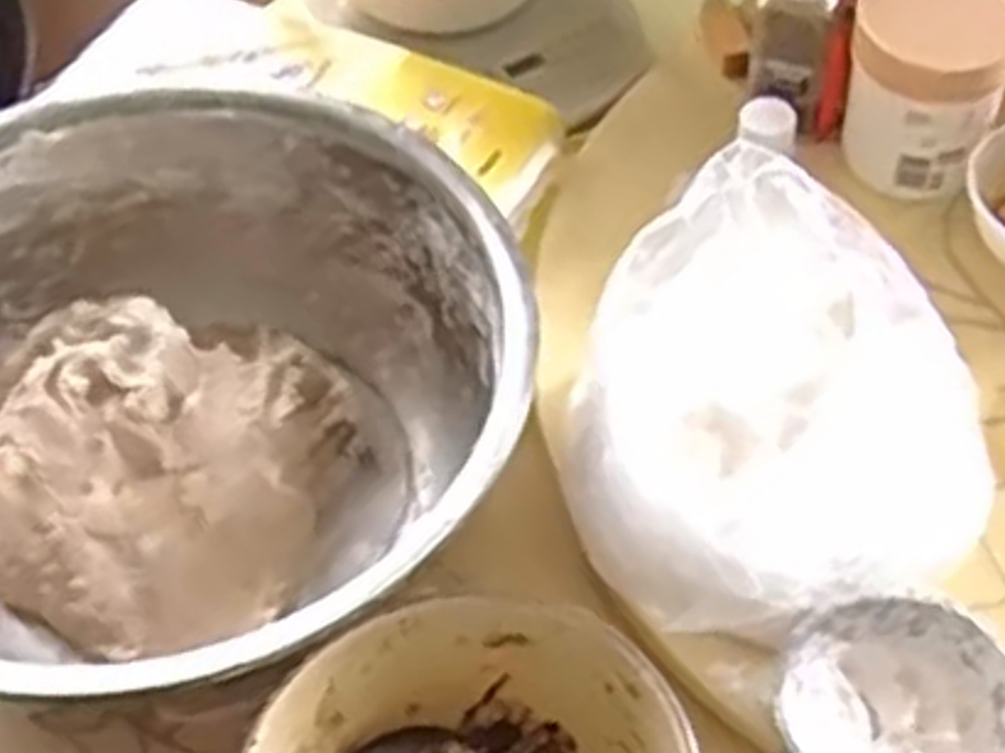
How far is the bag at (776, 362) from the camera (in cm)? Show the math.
Edge pixels: (766, 147), (766, 645)
Actual span ≈ 24.8 cm
Span in pixels = 645 − 147 = 498 px
Focal length ≈ 1420 px
Depth = focal length × actual span ÷ span in pixels = 1420 × 24.8 ÷ 498 = 70.7 cm
